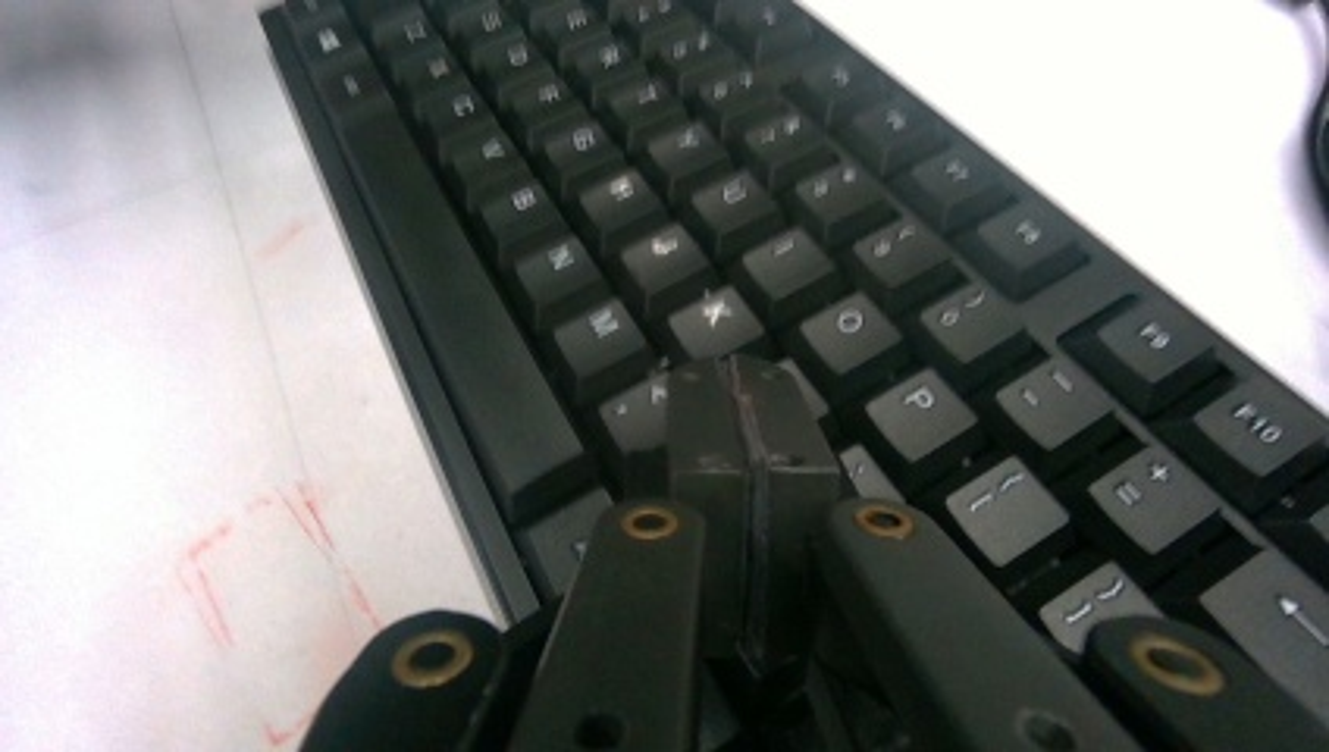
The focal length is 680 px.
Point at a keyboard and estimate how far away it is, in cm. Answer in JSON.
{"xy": [647, 189], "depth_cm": 14.2}
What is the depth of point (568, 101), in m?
0.159
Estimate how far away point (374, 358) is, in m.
0.150
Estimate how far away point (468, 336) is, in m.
0.130
